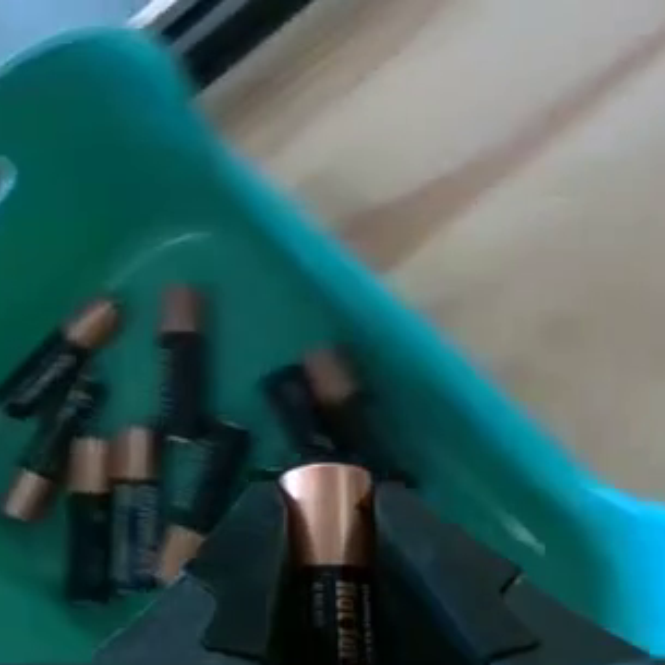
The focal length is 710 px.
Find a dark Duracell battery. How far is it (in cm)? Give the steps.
Location: (31, 389)
Opposite edges: (7, 412), (115, 304)
Apparent size = sqrt((115 - 7)^2 + (412 - 304)^2) = 153 px
Real size: about 4.9 cm
Distance = focal length * real size / apparent size = 710 * 4.9 / 153 = 22.7 cm
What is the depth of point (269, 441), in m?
0.214
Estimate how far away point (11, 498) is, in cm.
21.7
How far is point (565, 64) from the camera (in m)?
0.221
